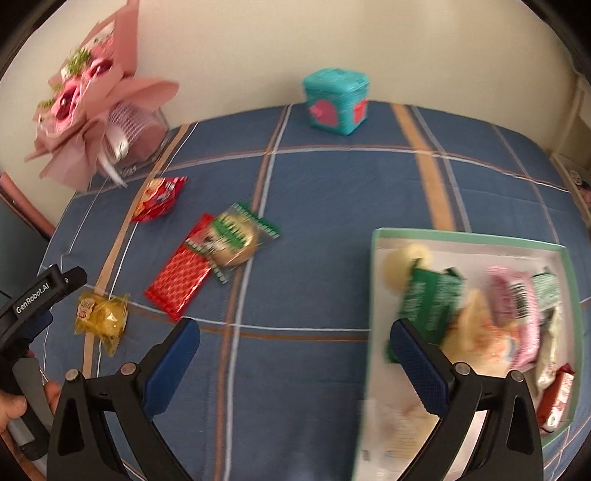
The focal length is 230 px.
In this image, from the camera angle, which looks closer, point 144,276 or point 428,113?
point 144,276

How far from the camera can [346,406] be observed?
146 mm

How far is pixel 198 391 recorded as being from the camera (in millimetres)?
165

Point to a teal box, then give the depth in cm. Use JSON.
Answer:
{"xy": [335, 100], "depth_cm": 26.9}

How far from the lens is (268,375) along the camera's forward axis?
0.17m

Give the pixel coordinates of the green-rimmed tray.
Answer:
(376, 282)

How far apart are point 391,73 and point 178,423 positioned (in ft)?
1.93

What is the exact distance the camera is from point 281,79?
0.35 meters

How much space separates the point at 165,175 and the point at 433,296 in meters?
0.41

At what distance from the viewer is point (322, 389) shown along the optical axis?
156 millimetres

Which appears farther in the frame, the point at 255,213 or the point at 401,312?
the point at 255,213

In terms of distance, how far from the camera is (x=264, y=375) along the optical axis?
16.9 cm

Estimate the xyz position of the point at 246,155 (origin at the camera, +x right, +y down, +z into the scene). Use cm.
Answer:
(-7.2, -12.7, 31.8)

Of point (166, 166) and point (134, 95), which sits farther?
point (166, 166)

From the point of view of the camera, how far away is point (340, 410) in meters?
0.14

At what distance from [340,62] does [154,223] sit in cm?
40.6

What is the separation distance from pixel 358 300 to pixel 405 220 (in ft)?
0.34

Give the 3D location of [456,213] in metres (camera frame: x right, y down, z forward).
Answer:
(0.187, -0.034, 0.219)

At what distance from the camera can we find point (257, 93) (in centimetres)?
38.0
